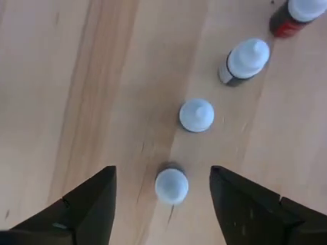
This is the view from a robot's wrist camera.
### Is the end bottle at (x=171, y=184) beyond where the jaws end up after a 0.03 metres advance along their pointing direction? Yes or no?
no

